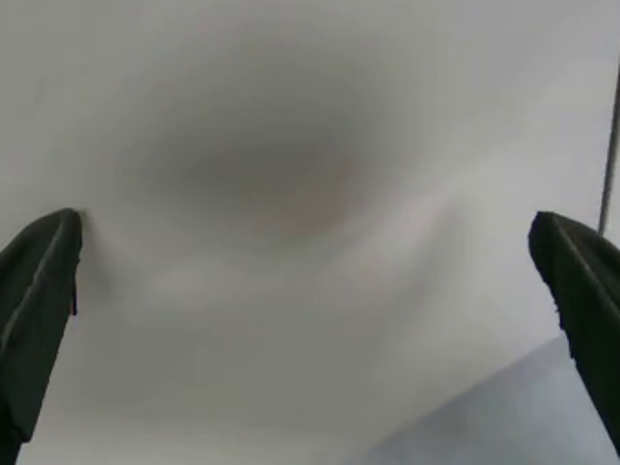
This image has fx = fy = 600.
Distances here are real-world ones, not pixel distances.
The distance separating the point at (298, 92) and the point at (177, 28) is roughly 4.4 centimetres.
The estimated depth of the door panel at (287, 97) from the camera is 17.6 centimetres.
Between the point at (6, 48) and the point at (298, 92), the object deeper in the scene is the point at (298, 92).
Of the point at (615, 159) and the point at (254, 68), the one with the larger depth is the point at (615, 159).
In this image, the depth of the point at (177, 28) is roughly 14.2 centimetres.
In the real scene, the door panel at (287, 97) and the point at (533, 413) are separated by 54.4 centimetres, point to point.
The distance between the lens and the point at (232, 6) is 14.2 centimetres.
